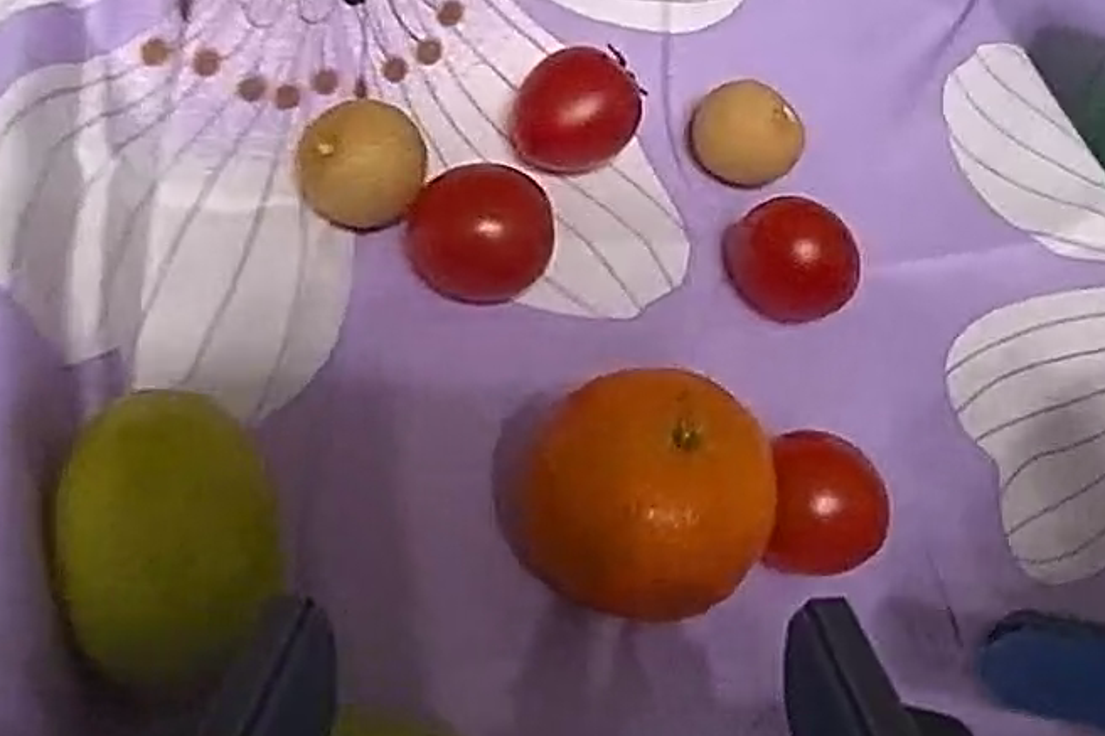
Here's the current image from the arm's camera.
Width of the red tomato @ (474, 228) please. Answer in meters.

~0.029 meters

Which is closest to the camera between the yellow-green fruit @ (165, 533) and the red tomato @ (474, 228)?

the yellow-green fruit

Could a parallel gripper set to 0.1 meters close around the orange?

yes

